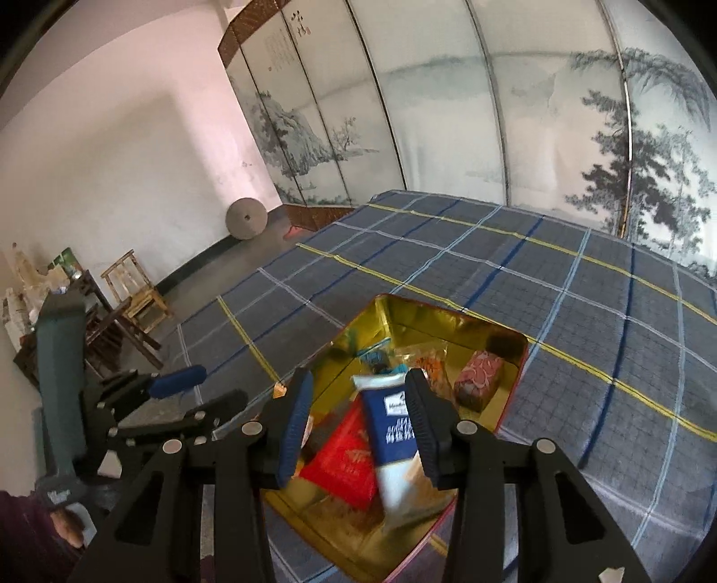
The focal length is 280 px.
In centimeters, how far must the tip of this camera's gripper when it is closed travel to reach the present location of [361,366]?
16.2

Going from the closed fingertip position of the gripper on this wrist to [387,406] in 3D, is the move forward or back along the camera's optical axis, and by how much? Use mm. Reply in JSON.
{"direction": "forward", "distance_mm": 62}

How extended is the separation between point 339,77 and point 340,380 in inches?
54.98

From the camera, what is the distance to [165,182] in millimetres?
2158

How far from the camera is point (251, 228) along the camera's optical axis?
9.116ft

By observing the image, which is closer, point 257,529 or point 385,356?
point 257,529

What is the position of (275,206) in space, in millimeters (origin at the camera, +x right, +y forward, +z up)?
(-952, 3013, 1155)

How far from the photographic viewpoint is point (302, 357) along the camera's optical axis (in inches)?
13.37

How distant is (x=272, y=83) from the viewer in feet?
4.266

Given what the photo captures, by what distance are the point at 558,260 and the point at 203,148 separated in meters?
3.149

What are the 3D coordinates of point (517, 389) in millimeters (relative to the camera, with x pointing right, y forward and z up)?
(154, 224, -81)

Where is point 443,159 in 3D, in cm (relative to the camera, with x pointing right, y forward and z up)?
(36.4, 100.2, 60.8)

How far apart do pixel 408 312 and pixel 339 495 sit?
203mm

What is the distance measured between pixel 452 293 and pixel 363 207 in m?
0.430

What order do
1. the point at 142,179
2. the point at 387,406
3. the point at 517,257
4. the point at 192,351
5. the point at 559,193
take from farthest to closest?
the point at 142,179 > the point at 559,193 > the point at 192,351 > the point at 517,257 > the point at 387,406

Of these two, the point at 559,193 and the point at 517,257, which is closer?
the point at 517,257

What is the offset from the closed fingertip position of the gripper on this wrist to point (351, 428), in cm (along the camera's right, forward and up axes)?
(-0.5, 7.4, -6.2)

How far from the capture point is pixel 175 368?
39.3 cm

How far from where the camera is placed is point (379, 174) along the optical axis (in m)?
1.301

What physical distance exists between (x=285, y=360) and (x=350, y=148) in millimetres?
1335

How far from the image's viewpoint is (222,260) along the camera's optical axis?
263.4 cm

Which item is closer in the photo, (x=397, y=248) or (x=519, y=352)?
(x=519, y=352)

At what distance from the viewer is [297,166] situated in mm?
1747

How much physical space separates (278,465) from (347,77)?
4.771ft

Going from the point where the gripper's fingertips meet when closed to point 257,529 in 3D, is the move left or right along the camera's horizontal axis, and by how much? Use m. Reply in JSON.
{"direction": "left", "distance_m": 0.022}

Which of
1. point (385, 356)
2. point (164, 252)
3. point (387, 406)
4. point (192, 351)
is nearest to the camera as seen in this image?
point (387, 406)

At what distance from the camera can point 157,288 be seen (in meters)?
2.456
